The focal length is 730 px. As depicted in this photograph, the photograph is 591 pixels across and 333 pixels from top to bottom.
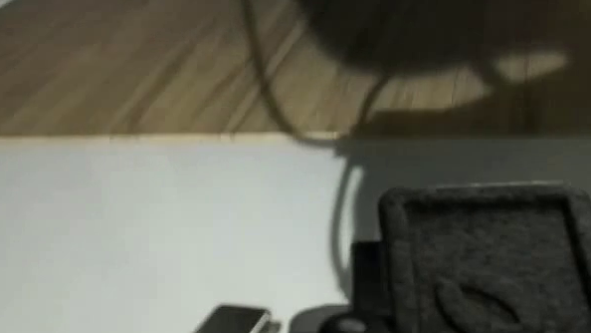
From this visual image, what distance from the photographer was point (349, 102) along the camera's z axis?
64.3cm

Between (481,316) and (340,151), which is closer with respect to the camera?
(481,316)

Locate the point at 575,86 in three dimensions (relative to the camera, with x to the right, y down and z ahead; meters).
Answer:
(0.233, -0.067, 0.593)

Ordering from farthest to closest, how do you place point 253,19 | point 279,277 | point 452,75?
point 253,19 > point 452,75 > point 279,277

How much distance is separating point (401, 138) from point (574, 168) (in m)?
0.14

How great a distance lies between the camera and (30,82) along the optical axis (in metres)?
0.82

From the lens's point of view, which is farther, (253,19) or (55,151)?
(253,19)

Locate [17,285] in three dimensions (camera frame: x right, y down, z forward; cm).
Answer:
(-18.3, 8.0, 50.3)

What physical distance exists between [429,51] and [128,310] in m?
0.39

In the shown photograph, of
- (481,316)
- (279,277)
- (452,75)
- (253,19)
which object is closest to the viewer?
(481,316)

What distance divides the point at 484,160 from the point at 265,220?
16.5 centimetres

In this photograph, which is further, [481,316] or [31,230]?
[31,230]

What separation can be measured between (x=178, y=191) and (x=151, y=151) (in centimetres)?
7.7

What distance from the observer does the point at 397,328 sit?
0.474 feet

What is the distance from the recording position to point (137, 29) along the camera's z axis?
91.2 centimetres

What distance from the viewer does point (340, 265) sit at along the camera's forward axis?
458 mm

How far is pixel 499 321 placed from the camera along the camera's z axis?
0.490 feet

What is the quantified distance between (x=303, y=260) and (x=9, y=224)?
242 millimetres

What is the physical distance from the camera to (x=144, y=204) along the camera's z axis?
558 mm

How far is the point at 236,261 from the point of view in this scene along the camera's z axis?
18.83 inches

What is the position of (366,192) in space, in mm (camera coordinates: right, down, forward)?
(51, 19, 517)

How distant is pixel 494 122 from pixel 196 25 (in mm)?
442

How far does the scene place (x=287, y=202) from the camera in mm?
526
